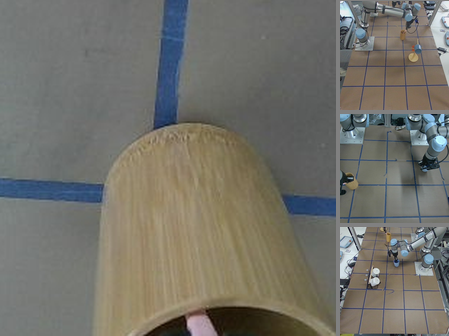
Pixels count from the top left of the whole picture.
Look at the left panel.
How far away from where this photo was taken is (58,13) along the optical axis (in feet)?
0.906

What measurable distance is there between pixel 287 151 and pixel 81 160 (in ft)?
0.311

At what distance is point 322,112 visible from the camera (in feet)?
0.989

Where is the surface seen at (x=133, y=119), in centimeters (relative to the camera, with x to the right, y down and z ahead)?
(-1.5, -2.2, 29.9)

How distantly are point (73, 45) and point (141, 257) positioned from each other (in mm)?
108

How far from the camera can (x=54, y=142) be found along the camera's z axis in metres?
0.302

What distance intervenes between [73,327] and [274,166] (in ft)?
0.439

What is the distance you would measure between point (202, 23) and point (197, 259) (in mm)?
117

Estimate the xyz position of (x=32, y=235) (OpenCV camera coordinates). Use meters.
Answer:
(-0.065, 0.032, 0.323)

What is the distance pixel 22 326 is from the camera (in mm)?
347

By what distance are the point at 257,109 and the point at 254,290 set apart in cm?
12.5

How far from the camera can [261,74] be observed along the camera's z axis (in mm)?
292

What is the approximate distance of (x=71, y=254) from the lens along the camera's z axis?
1.079ft

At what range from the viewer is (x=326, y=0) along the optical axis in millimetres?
279

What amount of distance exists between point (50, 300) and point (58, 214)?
0.050 metres

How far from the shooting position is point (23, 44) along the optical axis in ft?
0.922

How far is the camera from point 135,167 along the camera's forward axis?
28.1 cm

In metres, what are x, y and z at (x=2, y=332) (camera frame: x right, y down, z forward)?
(-0.085, 0.084, 0.348)
